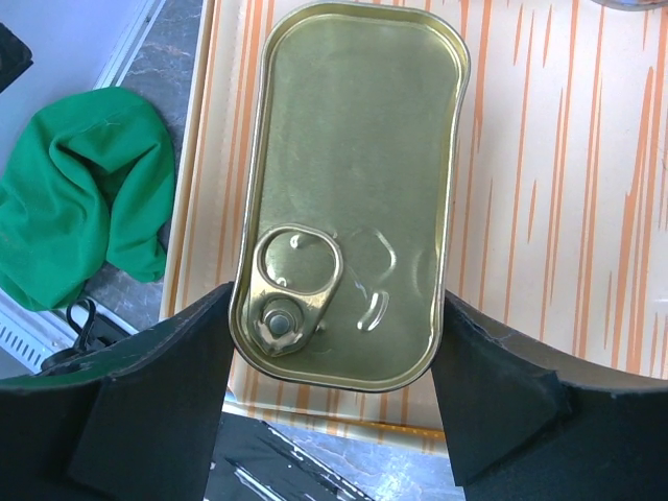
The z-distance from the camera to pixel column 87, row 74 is 0.533 metres.
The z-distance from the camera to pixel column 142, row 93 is 0.518 metres.
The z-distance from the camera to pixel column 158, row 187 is 0.482 metres.
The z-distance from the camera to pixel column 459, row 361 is 0.107 metres.
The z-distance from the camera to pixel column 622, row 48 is 0.150 metres.
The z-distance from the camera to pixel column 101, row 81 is 0.536 metres.
